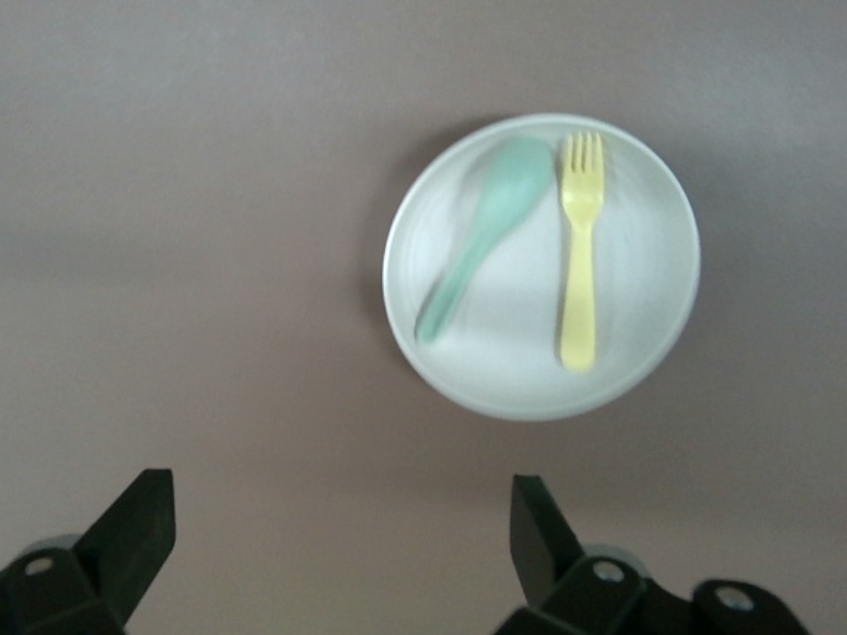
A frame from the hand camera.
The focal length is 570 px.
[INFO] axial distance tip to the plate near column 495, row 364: 24 centimetres
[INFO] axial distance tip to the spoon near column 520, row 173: 20 centimetres
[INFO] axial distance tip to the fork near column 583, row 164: 21 centimetres
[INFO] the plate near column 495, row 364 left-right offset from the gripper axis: 9 centimetres right
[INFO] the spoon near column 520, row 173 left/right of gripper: right
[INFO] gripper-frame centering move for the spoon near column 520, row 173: 10 centimetres right, then 12 centimetres up
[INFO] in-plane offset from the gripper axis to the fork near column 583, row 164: 14 centimetres right, then 12 centimetres up
